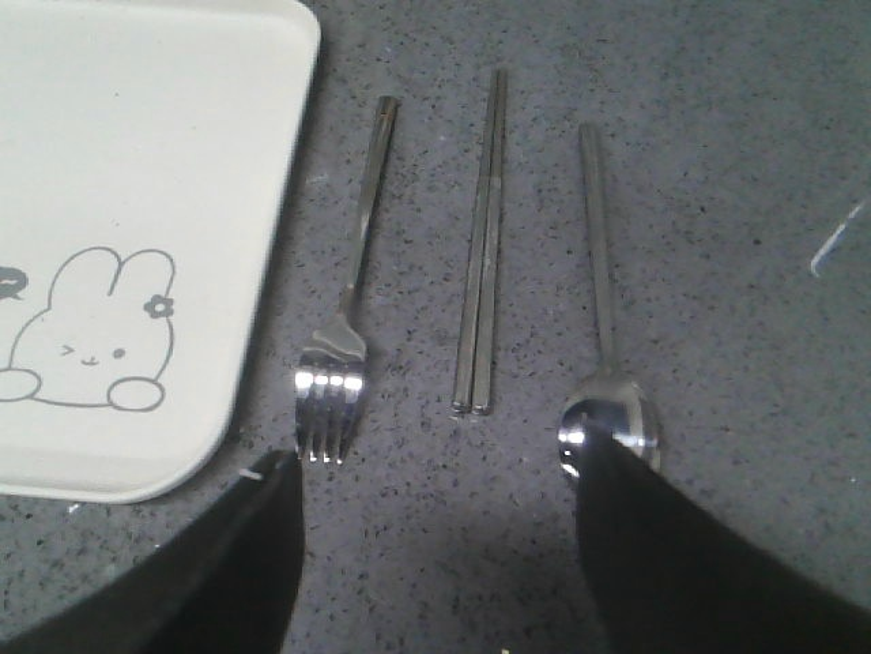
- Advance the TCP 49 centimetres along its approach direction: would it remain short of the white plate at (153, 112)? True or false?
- false
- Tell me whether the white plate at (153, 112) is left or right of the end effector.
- left
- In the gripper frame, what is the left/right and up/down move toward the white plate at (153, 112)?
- left 13.9 centimetres; up 4.6 centimetres
